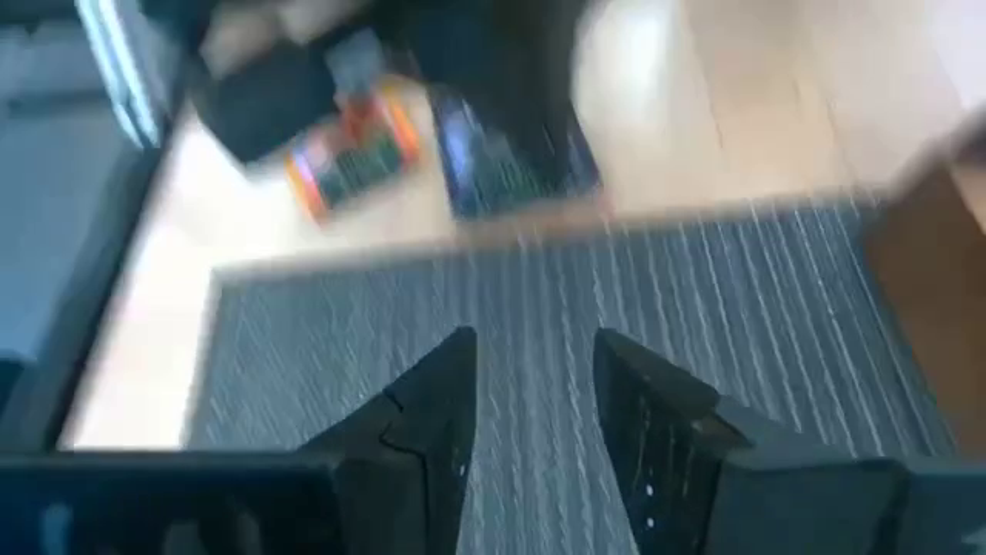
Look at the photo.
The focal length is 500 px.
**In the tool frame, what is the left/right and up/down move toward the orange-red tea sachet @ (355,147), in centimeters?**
Shift 7.7cm to the left and 3.0cm up.

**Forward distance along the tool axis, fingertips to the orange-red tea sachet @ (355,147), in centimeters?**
Approx. 15.4cm.

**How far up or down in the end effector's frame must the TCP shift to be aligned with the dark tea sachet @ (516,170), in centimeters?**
It's 2.2cm up.

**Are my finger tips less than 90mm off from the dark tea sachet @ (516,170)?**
no

